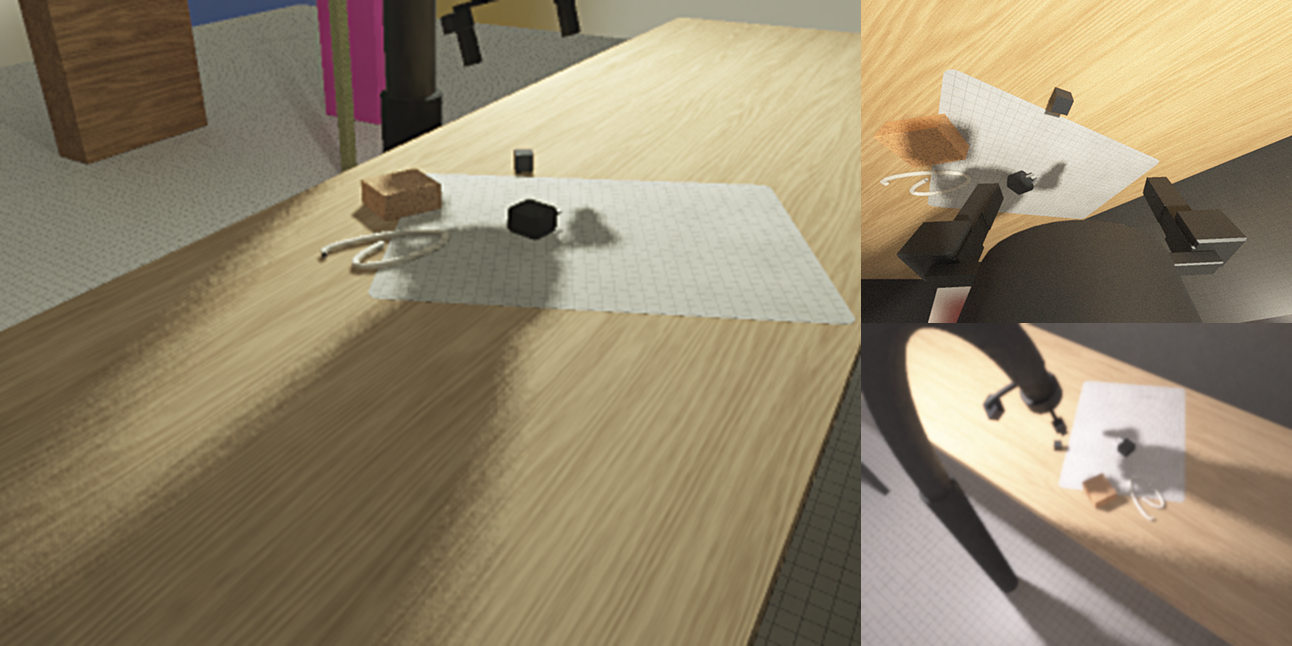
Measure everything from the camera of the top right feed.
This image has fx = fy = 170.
Camera-to-block located at (1061, 102) range?
=> The camera is separated from the block located at (1061, 102) by 20 centimetres.
Is the spot at pixel (893, 223) further back in the scene than the charger located at (1021, 182)? Reply YES or NO.
=> YES
The box located at (923, 140) is how far from the camera?
=> The box located at (923, 140) has a depth from the camera of 19 centimetres.
Is it the spot at pixel (1288, 196) or the spot at pixel (897, 165) that's closer to the camera?
=> The spot at pixel (1288, 196) and the spot at pixel (897, 165) differ in depth, and the closer of them is the spot at pixel (897, 165).
which is nearer, the spot at pixel (1258, 199) or the spot at pixel (863, 123)
=> Looking at the spot at pixel (1258, 199) and the spot at pixel (863, 123), the camera sits closer to the spot at pixel (863, 123).
How far apart, point to point, are the charger located at (1021, 182) and the box located at (923, 140)?
=> The straight-line distance between the charger located at (1021, 182) and the box located at (923, 140) is 14 centimetres.
Looking at this photo, what's the depth of the spot at pixel (1074, 5)?
=> Seen from the camera, the spot at pixel (1074, 5) lies at a depth of 15 centimetres.
Does the gap between the lens and the spot at pixel (942, 152) exceed 15 centimetres? Reply YES or NO.
=> YES
